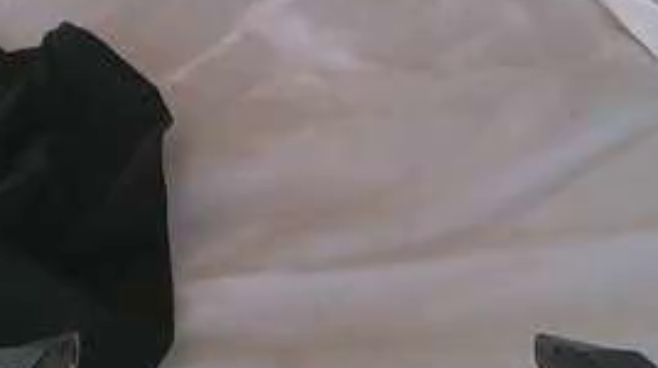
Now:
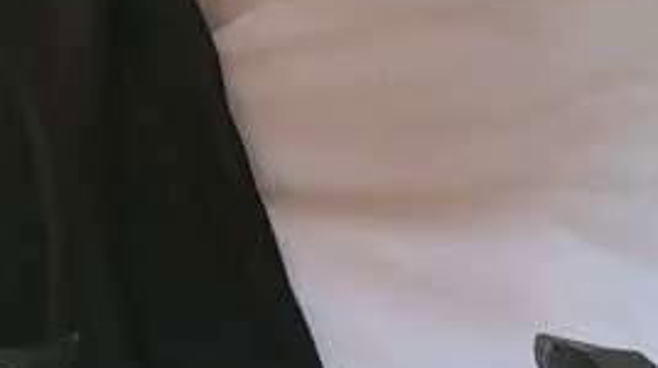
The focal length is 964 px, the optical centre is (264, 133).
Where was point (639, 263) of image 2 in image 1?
out of view
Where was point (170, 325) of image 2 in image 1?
out of view
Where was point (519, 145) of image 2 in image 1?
out of view
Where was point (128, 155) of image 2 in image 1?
out of view
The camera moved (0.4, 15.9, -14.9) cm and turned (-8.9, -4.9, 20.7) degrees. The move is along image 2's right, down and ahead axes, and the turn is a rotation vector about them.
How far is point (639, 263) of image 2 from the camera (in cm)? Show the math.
Same point in image 1: out of view, so can't triangulate
Depth by eye ≈ 28.0 cm
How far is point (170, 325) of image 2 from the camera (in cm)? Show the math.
Same point in image 1: out of view, so can't triangulate
Depth by eye ≈ 29.9 cm
